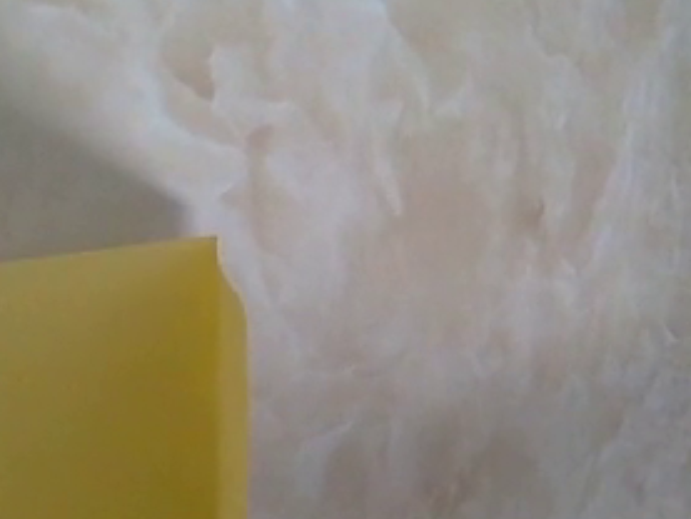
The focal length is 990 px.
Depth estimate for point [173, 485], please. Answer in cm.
~16.5 centimetres
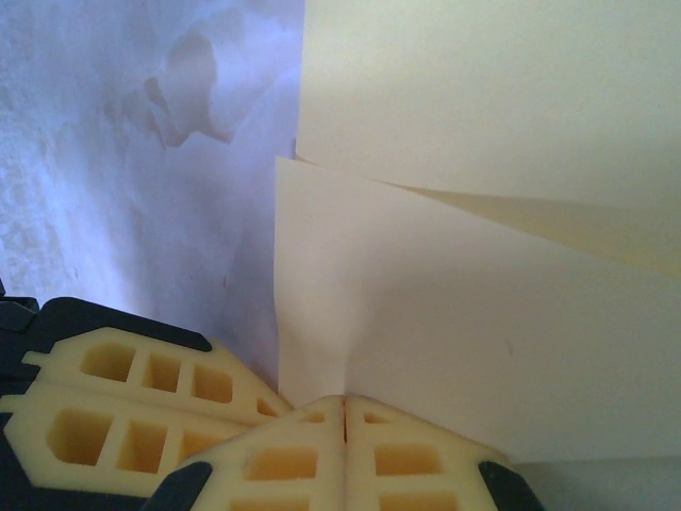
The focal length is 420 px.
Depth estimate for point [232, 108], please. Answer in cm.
~10.0 centimetres
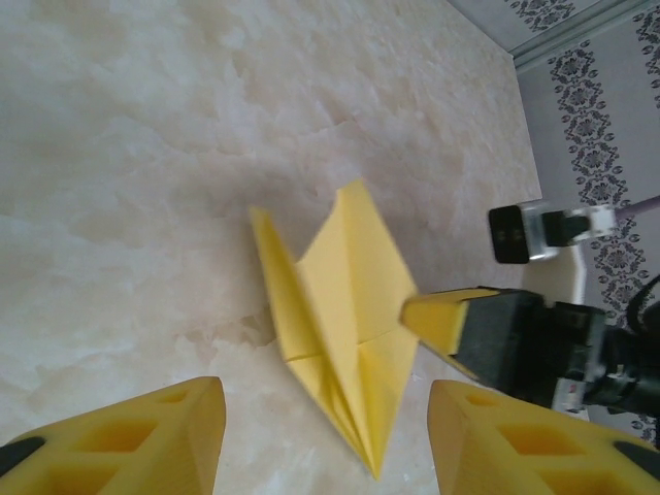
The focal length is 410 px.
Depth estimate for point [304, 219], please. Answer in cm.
~30.4 centimetres
